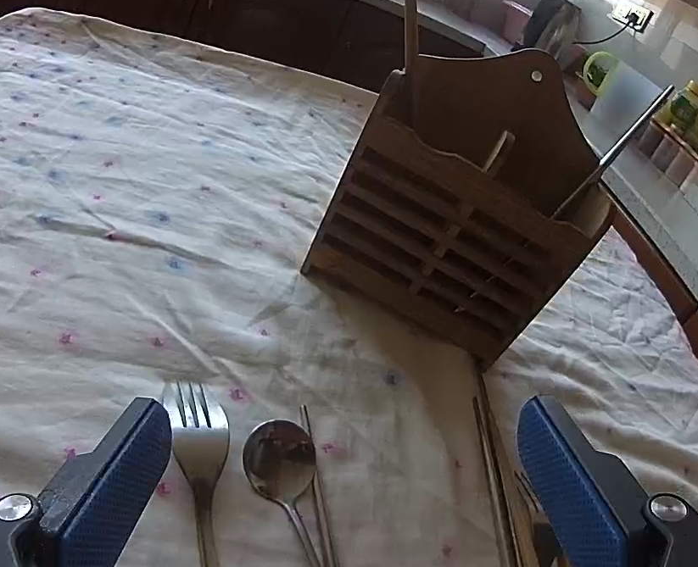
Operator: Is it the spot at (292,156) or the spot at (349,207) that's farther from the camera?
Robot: spot at (292,156)
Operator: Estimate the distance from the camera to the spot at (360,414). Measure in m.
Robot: 0.269
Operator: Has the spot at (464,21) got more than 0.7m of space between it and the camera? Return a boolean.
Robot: true
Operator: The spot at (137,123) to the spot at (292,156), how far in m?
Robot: 0.135
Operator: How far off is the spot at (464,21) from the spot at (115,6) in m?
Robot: 1.014
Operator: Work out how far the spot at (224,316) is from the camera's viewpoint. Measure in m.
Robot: 0.279
